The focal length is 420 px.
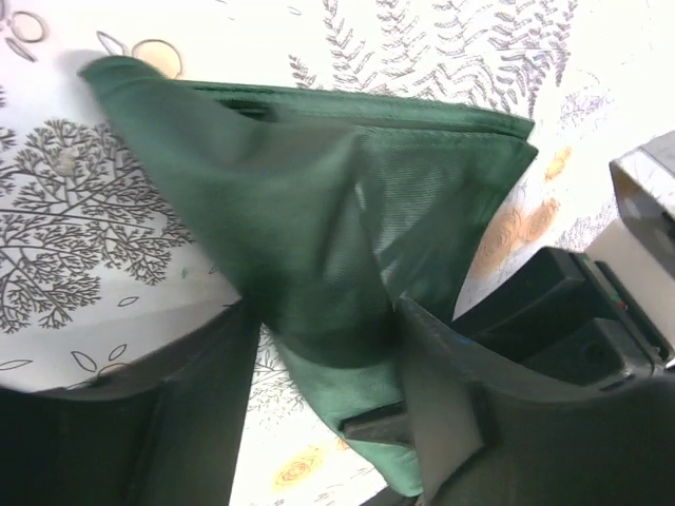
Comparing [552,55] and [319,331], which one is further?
[552,55]

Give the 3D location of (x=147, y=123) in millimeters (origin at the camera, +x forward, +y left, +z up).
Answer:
(94, 42, 30)

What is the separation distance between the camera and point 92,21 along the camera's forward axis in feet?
0.278

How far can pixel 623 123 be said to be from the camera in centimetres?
24.7

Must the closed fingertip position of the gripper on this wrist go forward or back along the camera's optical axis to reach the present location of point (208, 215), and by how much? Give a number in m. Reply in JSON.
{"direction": "back", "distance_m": 0.037}

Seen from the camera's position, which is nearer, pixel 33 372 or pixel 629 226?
pixel 33 372

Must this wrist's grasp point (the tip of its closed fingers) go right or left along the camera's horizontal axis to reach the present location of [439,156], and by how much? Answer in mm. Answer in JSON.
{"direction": "right", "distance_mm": 44}

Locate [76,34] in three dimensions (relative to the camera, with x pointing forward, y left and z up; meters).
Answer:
(0.084, 0.052, 0.046)

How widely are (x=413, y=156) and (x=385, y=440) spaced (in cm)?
13.4

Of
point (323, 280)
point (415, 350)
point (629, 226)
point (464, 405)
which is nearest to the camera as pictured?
point (464, 405)

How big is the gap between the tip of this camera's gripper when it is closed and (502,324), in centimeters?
8.6

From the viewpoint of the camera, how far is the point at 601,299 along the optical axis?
16.3cm

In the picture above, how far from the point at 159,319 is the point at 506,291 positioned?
0.147 m

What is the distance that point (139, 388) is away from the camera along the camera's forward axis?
67mm

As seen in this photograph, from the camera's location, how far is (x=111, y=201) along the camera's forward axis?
4.14 inches

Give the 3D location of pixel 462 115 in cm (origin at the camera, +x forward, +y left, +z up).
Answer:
(16.0, -5.2, 5.5)

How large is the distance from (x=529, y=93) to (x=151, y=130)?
0.160 metres

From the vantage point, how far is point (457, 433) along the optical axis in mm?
79

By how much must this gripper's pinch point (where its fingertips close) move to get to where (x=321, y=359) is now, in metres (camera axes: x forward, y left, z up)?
(0.008, 0.002, -0.021)

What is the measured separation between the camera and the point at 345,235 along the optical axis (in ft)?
0.446

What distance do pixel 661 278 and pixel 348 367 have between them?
0.131 meters

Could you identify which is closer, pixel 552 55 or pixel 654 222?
pixel 654 222

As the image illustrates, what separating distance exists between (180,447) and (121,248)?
0.061m

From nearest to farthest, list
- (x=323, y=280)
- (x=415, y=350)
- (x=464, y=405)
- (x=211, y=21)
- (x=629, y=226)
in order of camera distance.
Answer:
(x=464, y=405) → (x=211, y=21) → (x=415, y=350) → (x=323, y=280) → (x=629, y=226)

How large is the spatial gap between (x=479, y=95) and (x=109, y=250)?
0.143 meters

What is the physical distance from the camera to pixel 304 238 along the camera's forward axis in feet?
0.414

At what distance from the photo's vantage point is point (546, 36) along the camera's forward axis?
167 millimetres
